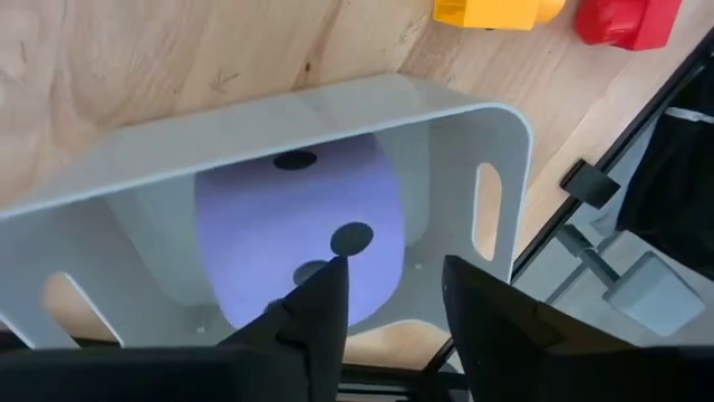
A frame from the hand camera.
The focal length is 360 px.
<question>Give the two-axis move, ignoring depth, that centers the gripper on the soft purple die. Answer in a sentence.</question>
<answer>The move is 3.3 cm to the left and 1.0 cm up.</answer>
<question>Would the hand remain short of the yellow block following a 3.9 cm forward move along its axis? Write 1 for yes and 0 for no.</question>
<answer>1</answer>
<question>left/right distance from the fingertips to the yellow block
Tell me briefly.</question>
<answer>Looks like 5.9 cm to the right.</answer>
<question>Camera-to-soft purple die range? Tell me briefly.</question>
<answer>13.0 cm or so.</answer>
